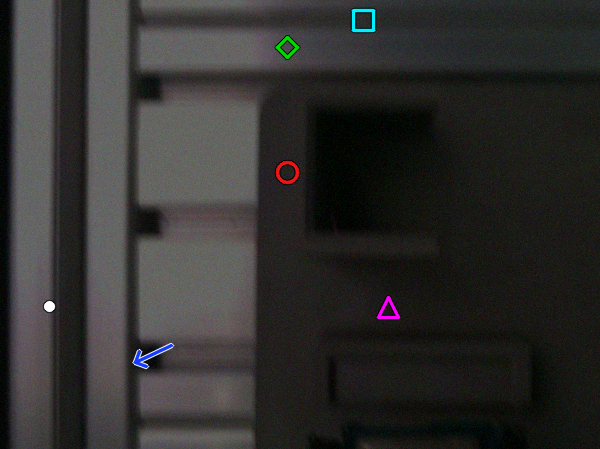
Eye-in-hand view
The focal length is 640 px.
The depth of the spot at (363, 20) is 19.1cm.
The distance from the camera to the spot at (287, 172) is 18.6cm.
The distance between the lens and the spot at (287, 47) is 19.2cm.
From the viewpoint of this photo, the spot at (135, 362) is 19.9cm away.
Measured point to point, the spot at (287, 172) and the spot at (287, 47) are 3.8cm apart.
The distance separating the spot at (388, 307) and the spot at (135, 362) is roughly 7.8cm.
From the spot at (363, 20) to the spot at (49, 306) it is 12.7cm.
